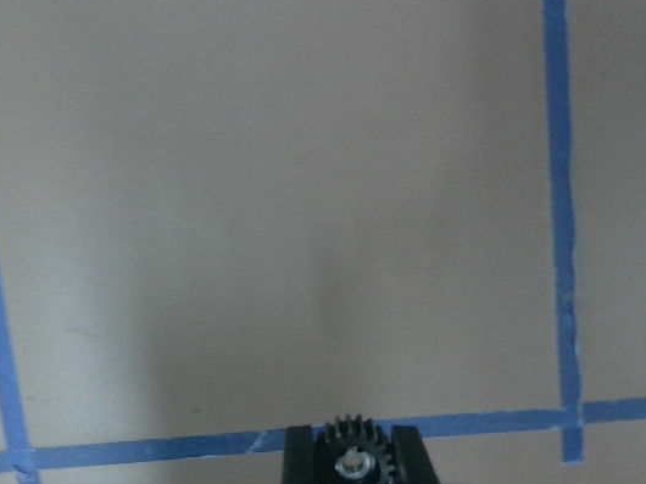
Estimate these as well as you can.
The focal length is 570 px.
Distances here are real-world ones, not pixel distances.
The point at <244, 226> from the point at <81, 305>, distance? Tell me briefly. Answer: I get 78 mm.
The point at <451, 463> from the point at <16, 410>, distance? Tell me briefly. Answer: I get 193 mm.
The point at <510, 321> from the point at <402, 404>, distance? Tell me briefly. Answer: I get 59 mm.
